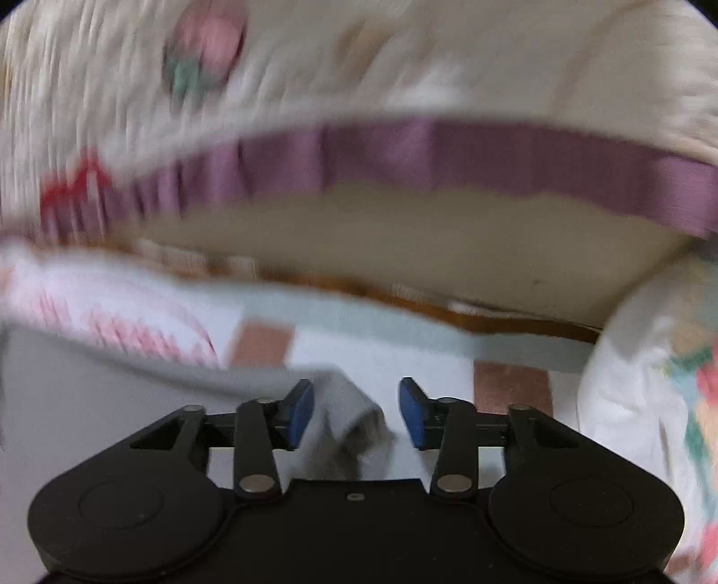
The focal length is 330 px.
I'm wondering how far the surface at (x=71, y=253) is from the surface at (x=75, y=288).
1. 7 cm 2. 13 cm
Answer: 1
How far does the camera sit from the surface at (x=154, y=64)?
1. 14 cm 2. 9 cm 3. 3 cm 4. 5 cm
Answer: 1
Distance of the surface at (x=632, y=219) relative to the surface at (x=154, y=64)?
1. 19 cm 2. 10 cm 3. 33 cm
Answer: 3
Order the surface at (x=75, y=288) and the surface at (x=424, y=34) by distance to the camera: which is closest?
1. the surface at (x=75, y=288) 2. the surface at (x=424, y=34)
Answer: 2
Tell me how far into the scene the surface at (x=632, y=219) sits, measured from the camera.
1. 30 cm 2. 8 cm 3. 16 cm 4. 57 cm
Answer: 3
